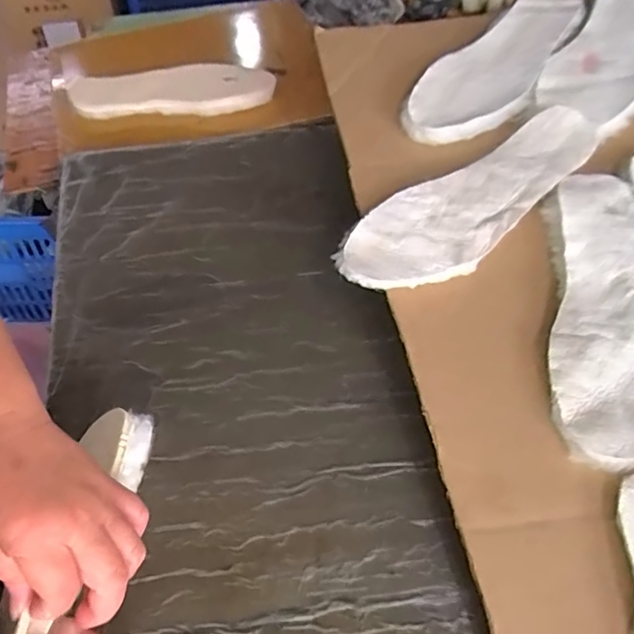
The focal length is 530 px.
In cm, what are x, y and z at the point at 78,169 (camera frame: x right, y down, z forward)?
(-28.7, -17.5, 62.9)

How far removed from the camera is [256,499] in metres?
0.398

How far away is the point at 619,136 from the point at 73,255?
55.8 centimetres

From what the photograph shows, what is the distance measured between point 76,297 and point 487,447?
0.401 metres

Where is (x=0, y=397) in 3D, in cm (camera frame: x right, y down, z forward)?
(-18.1, 4.5, 27.7)

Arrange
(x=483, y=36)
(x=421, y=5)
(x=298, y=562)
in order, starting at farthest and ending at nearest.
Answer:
(x=421, y=5) > (x=483, y=36) > (x=298, y=562)

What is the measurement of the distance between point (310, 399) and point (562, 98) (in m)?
0.405

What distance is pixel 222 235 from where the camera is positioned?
58.6cm

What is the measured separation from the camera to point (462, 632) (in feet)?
1.156

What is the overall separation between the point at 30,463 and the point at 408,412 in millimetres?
308

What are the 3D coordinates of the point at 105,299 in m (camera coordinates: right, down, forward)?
(-0.211, -0.017, 0.509)

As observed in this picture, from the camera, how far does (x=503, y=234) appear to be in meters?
0.508

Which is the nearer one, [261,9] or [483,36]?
[483,36]

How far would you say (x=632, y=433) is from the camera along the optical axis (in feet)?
1.347

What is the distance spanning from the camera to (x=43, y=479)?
0.848ft

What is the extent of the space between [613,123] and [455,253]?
9.31 inches

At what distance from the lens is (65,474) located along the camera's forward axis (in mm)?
269

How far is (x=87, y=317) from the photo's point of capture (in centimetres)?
49.3

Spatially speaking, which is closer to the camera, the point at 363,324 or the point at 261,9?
the point at 363,324

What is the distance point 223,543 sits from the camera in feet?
1.227

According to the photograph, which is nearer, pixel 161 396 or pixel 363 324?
pixel 161 396

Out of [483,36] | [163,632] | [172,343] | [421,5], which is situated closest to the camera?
[163,632]

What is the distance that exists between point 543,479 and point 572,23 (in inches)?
20.70
